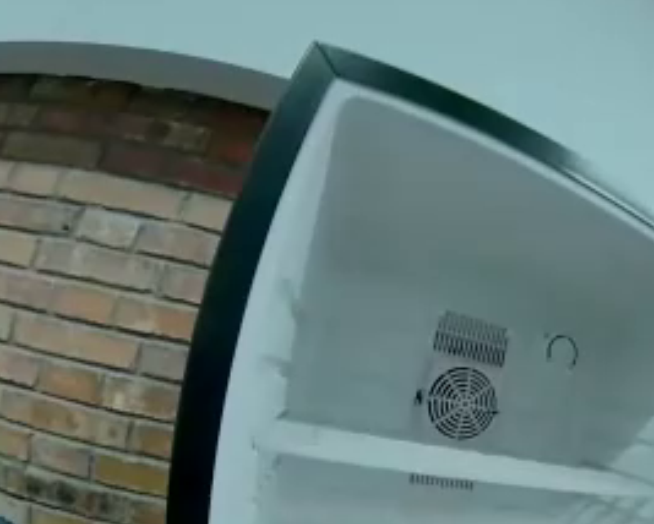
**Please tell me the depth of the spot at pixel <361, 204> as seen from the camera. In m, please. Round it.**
0.29

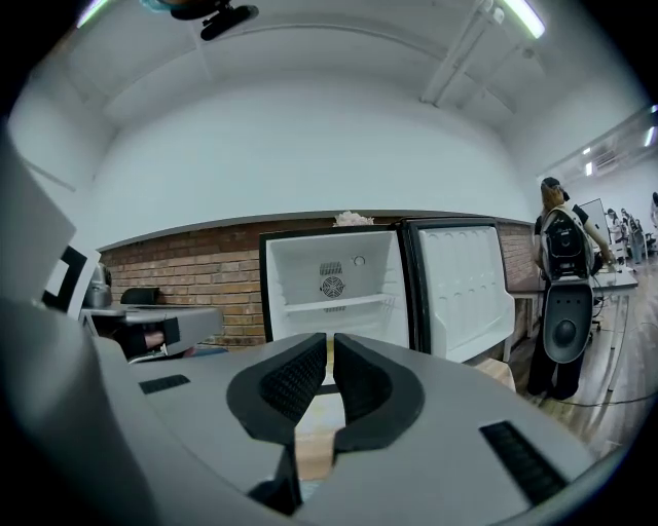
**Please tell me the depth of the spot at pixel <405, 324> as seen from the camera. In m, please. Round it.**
0.41

